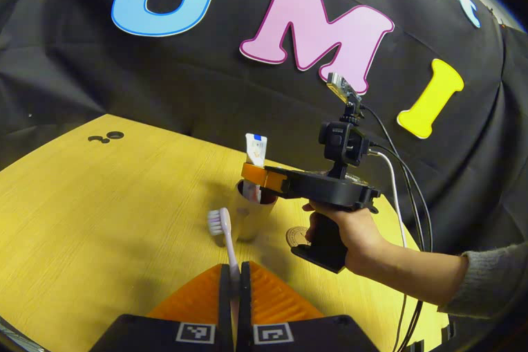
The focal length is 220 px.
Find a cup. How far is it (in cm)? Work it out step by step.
Pixel: (249, 214)
Edges: (230, 205), (266, 219)
Apparent size = sqrt((266 - 230)^2 + (219 - 205)^2) = 39 px
Actual size ≈ 6.4 cm
Depth = focal length * actual size / apparent size = 220 * 6.4 / 39 = 36.1 cm
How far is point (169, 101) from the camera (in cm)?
60.9
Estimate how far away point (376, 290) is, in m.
0.32
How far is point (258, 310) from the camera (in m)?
0.08
